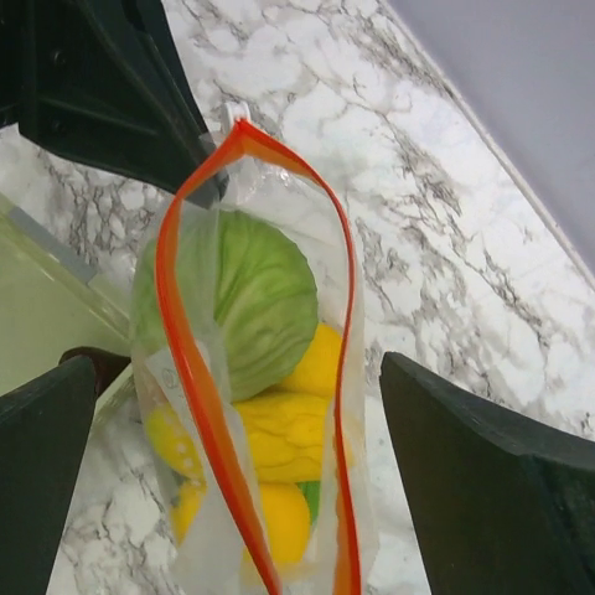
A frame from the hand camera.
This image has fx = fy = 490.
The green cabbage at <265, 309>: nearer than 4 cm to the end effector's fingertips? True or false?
False.
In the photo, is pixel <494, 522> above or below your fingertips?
In the photo, pixel <494, 522> is below the fingertips.
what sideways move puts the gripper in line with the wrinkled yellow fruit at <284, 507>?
22 mm right or so.
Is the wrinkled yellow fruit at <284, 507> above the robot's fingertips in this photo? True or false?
False.
